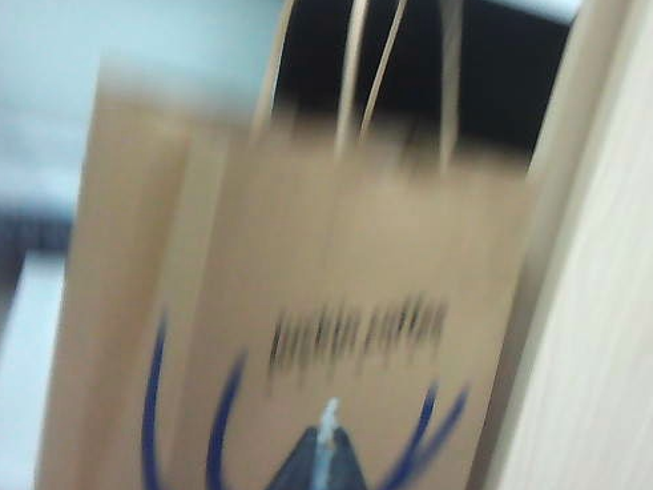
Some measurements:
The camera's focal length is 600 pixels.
tool tip to the wooden board at pixel (644,410) along axis	21.2 cm
the wooden board at pixel (644,410) offset from gripper (L/R)	right: 17.0 cm
